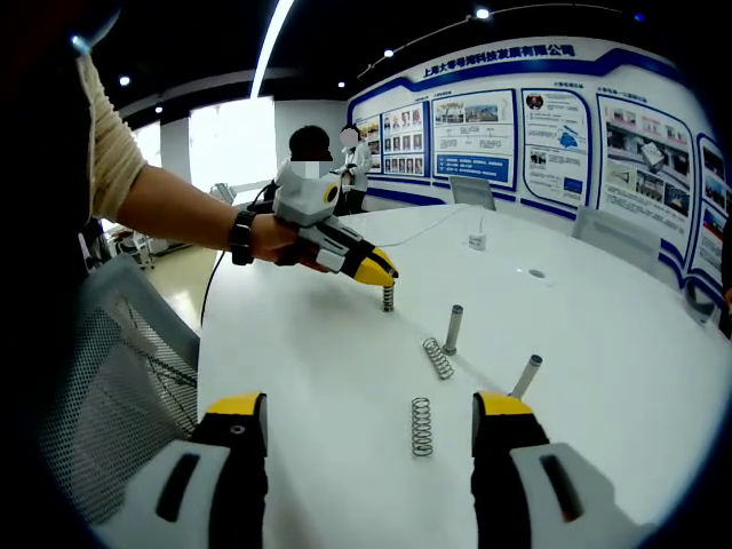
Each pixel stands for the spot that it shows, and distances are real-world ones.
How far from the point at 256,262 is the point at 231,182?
4.187m

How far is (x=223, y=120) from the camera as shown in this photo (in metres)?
2.972

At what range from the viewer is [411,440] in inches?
6.31

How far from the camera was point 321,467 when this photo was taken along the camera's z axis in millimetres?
139

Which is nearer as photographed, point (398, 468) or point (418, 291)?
point (398, 468)

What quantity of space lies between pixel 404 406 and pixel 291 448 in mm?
104

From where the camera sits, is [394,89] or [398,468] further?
[394,89]

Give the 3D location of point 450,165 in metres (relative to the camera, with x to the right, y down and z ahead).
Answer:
(0.929, -1.378, 2.472)

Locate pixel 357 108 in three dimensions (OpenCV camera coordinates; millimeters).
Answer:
(-250, -3332, 3705)

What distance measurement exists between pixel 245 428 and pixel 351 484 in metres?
0.091

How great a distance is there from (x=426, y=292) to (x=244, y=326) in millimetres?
274

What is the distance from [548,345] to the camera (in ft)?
0.781

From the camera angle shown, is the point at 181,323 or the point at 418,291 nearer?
the point at 181,323

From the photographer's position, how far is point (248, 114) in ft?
10.406

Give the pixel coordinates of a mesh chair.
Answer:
(116,379)

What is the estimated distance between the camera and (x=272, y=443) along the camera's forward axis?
153mm

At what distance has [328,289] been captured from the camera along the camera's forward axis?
1.267 feet

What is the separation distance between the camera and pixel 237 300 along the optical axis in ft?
1.182
